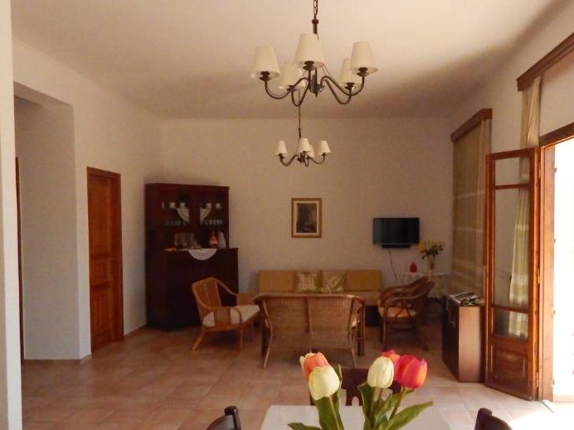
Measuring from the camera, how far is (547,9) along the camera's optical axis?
12.0ft

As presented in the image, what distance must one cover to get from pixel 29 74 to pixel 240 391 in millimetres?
3676

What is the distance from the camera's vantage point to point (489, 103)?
5469 millimetres

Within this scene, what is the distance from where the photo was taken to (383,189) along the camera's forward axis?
783cm

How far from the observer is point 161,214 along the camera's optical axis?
23.6 feet

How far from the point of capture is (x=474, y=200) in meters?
5.64

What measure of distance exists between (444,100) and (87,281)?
527cm

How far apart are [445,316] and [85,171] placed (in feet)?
14.7

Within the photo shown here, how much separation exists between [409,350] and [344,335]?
1.08 meters

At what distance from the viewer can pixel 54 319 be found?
561 centimetres

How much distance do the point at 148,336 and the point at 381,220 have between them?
3.98 m

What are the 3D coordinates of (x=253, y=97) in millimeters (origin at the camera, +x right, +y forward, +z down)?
(-441, 6636, -1618)

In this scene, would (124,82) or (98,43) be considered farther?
(124,82)

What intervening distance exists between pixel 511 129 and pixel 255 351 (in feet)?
12.9

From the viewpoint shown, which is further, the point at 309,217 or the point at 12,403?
the point at 309,217

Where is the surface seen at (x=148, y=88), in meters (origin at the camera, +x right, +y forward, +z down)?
(-1.76, 6.32, -1.62)

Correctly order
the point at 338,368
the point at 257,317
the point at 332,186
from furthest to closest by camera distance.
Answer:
the point at 332,186
the point at 257,317
the point at 338,368

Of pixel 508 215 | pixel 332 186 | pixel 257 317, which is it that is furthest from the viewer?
pixel 332 186

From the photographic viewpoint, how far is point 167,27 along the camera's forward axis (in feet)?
14.1

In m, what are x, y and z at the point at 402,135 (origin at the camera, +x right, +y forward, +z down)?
(1.95, 7.76, -1.33)

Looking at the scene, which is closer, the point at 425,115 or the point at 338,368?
the point at 338,368

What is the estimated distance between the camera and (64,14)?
4110mm

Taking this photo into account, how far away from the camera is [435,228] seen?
301 inches
